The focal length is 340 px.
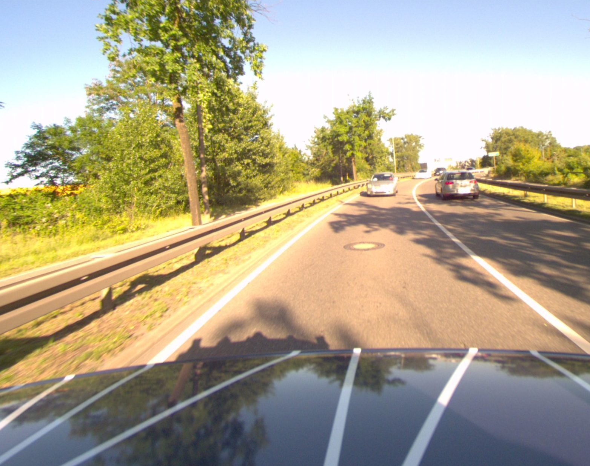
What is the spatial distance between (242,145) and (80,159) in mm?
8842

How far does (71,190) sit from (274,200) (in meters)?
11.2

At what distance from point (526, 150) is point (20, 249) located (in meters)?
28.7

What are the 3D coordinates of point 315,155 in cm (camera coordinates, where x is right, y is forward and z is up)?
(350, 5207, 1191)

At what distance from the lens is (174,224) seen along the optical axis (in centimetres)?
1468

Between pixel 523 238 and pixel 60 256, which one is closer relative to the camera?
pixel 523 238

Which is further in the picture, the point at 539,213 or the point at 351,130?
the point at 351,130

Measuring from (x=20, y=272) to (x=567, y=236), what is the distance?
38.6ft

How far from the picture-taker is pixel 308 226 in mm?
10819

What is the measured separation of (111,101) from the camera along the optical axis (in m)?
31.3

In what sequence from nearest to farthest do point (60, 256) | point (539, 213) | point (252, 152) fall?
point (60, 256), point (539, 213), point (252, 152)

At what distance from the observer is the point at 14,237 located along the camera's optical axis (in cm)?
1340

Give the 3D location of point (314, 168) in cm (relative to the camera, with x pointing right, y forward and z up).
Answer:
(301, 4621, 870)

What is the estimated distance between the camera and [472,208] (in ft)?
43.9

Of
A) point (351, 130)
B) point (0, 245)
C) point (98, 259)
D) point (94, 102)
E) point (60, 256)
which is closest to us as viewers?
point (98, 259)

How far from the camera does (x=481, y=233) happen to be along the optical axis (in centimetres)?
832

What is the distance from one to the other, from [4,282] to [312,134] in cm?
4869

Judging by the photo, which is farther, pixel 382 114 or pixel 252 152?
pixel 382 114

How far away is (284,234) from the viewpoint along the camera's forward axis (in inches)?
374

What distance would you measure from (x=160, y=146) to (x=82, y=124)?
635 cm

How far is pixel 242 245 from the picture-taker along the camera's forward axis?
8215mm

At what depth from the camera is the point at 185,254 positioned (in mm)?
5439

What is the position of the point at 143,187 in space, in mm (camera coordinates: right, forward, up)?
(-6525, 16782, 2141)
